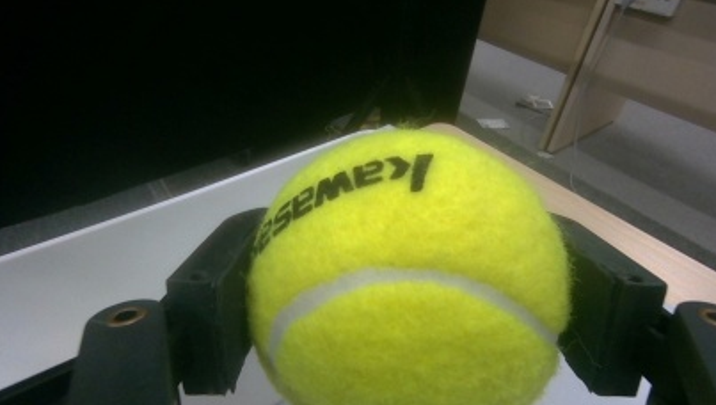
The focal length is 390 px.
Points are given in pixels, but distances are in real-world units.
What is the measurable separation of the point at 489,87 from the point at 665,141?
84.1cm

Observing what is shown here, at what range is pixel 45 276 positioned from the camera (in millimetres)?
187

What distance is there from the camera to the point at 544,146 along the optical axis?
5.303ft

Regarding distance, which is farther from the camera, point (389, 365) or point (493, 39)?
point (493, 39)

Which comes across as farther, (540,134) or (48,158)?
(540,134)

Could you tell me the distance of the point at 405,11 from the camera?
127.8 cm

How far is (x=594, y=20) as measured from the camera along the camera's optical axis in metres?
1.30

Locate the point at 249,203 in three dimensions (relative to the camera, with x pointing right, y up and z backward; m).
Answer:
(-0.068, -0.001, -0.242)

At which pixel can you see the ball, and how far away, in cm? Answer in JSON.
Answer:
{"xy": [404, 279], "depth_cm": 5.7}

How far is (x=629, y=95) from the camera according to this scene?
4.469 feet

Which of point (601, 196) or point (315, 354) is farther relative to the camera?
point (601, 196)

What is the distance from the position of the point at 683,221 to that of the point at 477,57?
1.47 metres

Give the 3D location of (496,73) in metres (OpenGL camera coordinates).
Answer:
(0.796, 0.740, -2.209)

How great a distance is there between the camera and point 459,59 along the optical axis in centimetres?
126.9

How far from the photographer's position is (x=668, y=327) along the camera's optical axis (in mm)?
63

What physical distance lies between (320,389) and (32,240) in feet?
4.63

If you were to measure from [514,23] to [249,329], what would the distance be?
1800mm

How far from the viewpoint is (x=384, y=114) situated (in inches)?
59.89
